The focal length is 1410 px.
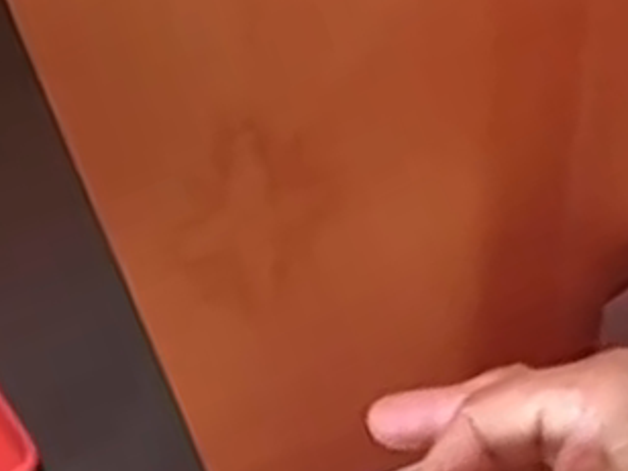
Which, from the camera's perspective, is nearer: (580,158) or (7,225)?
(7,225)

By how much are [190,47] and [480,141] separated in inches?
9.17

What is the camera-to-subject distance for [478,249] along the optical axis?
3.099 ft

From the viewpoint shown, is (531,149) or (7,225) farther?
(531,149)

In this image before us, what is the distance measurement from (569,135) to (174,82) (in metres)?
0.302

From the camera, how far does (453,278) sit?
0.943 meters

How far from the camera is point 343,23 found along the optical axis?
0.754 m

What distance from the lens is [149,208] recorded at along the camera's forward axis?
77.5cm

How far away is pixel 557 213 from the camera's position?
3.180ft

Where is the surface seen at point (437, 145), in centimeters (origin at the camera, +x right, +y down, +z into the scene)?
(7.5, -5.5, 86.0)

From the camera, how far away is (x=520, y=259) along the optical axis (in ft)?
3.202

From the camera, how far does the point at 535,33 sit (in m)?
0.828

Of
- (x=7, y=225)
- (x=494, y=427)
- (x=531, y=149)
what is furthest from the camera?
(x=531, y=149)

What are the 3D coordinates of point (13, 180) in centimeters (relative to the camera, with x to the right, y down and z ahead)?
(-11.0, -2.0, 51.6)

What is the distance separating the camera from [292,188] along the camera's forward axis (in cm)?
82.5

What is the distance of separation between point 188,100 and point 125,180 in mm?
56

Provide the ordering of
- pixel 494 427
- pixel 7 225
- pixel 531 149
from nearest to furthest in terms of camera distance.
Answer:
pixel 494 427 → pixel 7 225 → pixel 531 149

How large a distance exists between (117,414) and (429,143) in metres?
0.446

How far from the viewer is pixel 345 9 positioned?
0.747m

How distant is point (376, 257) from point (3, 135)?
1.309ft

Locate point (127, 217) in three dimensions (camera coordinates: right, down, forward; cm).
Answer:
(-10.2, -1.0, 76.8)

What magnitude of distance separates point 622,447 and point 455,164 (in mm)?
551
